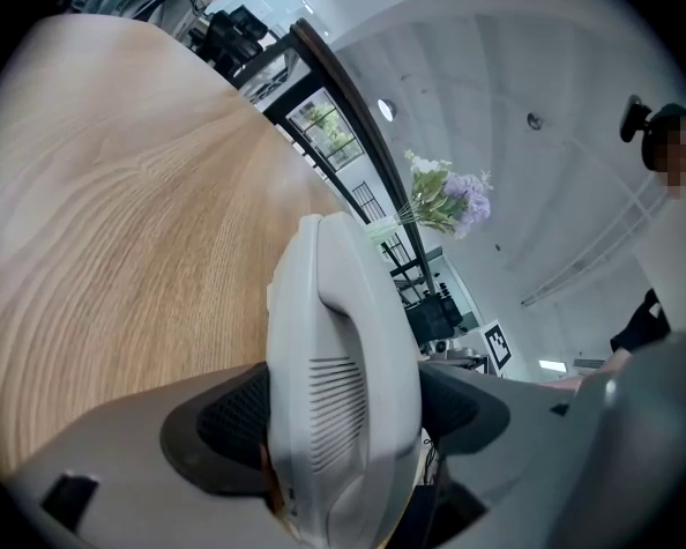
The segment joining the surface at [338, 423] and the handset @ [342, 365] has a length of one inch.
The depth of the handset @ [342, 365] is three inches.
Between the surface at [485, 369] and the surface at [319, 294], the one that comes first in depth is the surface at [319, 294].
The surface at [299, 253] is at a depth of three inches.
